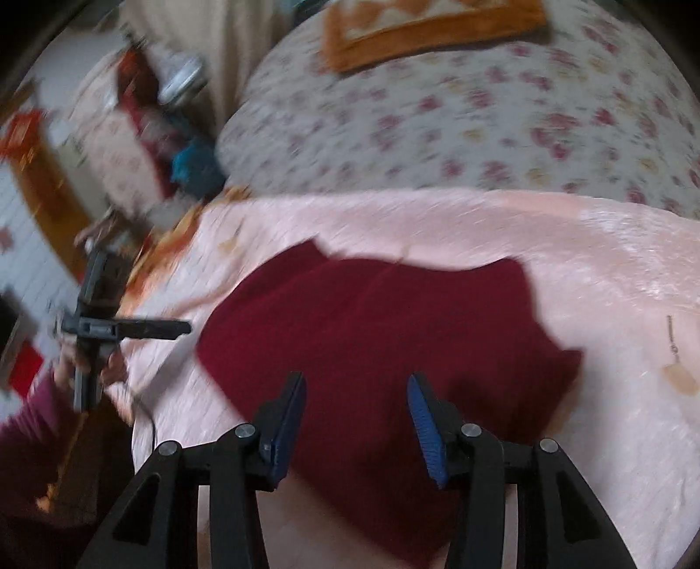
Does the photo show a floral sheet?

yes

